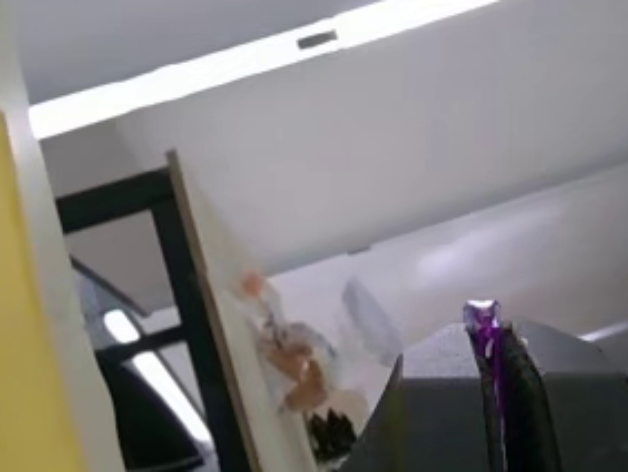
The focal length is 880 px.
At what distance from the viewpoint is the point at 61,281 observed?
0.64m

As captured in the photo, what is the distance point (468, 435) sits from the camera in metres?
0.07

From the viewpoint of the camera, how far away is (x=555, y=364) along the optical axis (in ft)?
0.25

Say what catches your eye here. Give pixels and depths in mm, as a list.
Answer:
- small purple fuse [486, 321]: 95 mm

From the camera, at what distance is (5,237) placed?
560 mm

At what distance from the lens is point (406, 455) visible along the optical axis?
69 mm
